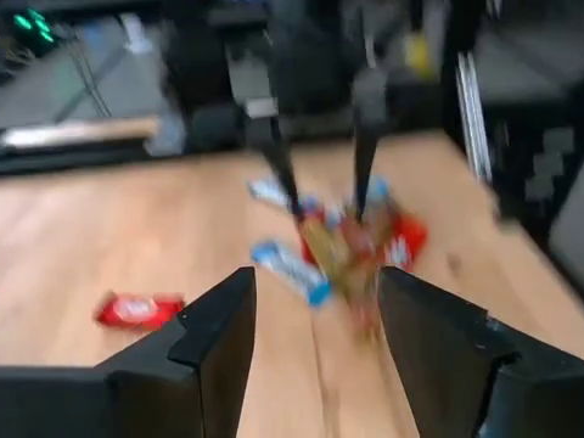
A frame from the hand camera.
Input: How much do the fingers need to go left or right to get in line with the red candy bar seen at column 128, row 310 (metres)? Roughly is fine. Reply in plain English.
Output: To be in line with the red candy bar seen at column 128, row 310, the fingertips should slide 0.15 metres left.
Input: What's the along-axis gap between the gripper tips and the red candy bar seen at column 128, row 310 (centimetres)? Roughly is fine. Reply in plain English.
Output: Ignoring sideways offset, the red candy bar seen at column 128, row 310 is ahead of the fingertips along the approach axis by 21 centimetres.
